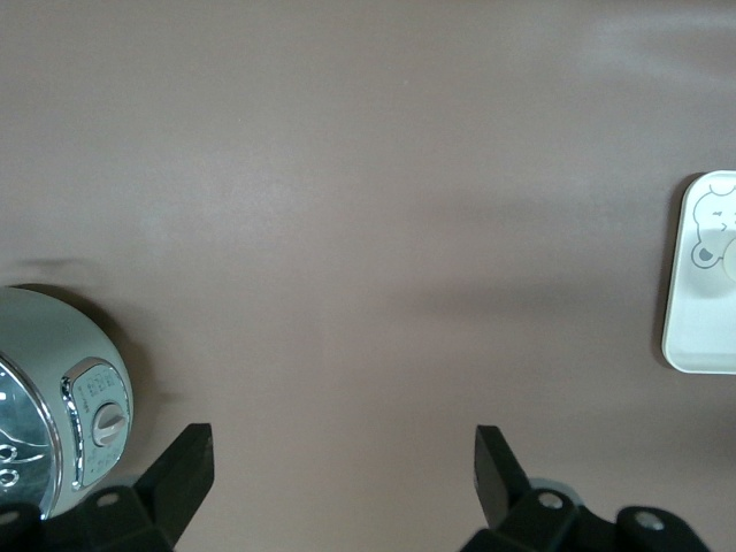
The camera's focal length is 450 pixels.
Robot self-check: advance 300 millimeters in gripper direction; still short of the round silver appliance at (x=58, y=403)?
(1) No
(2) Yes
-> 1
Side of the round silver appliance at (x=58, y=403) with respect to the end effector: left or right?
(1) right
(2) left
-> 2
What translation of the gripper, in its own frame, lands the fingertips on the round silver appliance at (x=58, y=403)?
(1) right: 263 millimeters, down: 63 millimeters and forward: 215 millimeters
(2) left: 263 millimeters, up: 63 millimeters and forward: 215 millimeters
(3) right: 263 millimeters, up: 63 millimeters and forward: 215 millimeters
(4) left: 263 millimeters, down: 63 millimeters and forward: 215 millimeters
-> 4
